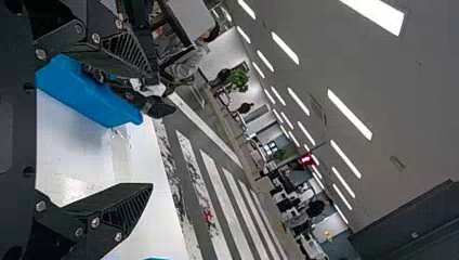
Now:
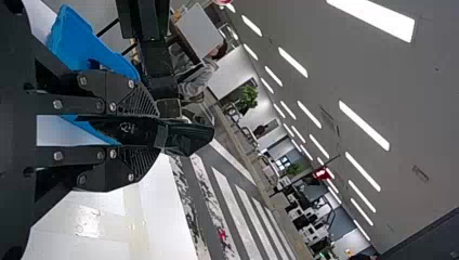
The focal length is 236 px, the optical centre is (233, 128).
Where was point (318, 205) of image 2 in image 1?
[302, 189]
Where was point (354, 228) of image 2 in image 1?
[334, 211]
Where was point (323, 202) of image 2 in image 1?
[306, 186]
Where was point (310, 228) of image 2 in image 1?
[292, 210]
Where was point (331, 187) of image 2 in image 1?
[315, 173]
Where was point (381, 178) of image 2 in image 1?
[362, 166]
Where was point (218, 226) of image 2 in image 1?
[203, 207]
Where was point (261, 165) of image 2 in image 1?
[249, 149]
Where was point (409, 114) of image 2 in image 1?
[392, 106]
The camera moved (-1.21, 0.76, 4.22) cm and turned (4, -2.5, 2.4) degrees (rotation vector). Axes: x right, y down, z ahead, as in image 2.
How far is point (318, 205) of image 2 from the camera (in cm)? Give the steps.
In image 1: (302, 189)
Lens distortion: small
Corrected for the turn = (302, 189) rotated by (-4, 2.5, -2.4) degrees = (318, 205)
Parallax in x = 318 − 318 = 0 px, too small to triangulate
Estimated depth ≈ 805.4 cm
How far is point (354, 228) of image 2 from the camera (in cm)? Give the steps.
In image 1: (334, 211)
Lens distortion: small
Corrected for the turn = (334, 211) rotated by (-4, 2.5, -2.4) degrees = (353, 227)
Parallax in x = 353 − 354 = -1 px, too small to triangulate
Estimated depth ≈ 810.4 cm
